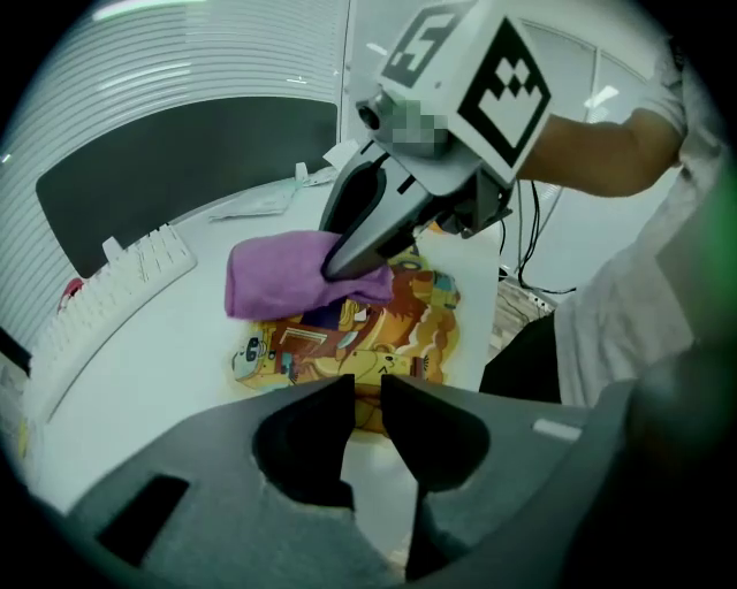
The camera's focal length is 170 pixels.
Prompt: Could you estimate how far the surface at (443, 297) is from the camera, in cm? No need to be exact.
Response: 18 cm

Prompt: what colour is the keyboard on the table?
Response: white

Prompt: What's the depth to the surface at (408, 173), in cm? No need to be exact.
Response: 9 cm

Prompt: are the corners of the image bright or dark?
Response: dark

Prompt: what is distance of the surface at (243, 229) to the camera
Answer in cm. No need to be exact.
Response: 25 cm

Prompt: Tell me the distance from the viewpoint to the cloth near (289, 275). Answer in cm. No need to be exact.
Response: 13 cm

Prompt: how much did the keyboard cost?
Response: can't tell from the photo

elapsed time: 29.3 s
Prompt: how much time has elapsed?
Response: 29.3 seconds have elapsed.

